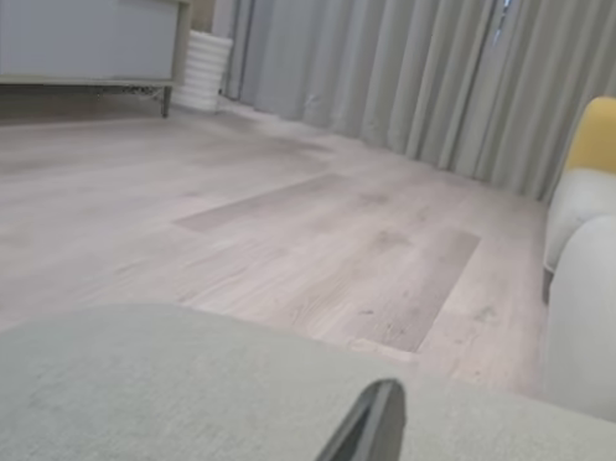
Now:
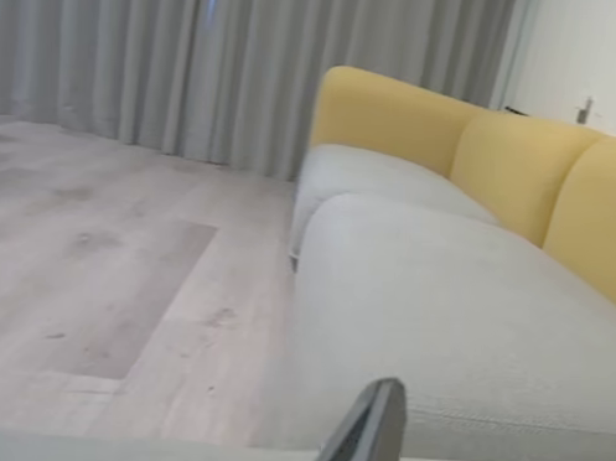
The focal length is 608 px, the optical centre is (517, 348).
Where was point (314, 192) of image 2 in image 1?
[572, 212]
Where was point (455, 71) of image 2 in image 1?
out of view
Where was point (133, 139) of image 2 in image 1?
[416, 155]
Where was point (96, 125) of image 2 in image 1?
[389, 142]
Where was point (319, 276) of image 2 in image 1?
[592, 287]
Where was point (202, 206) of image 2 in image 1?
[468, 216]
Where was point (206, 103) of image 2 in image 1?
[478, 126]
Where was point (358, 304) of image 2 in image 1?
out of view
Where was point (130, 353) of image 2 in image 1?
[418, 334]
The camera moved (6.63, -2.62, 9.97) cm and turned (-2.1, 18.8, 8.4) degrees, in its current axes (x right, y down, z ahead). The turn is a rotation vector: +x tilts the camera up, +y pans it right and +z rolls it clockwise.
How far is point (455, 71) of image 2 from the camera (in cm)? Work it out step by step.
In image 1: out of view, so can't triangulate
Estimated depth: about 342.9 cm
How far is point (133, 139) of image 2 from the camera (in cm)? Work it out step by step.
In image 1: (416, 155)
Lens distortion: too large to triangulate
Estimated depth: about 305.5 cm
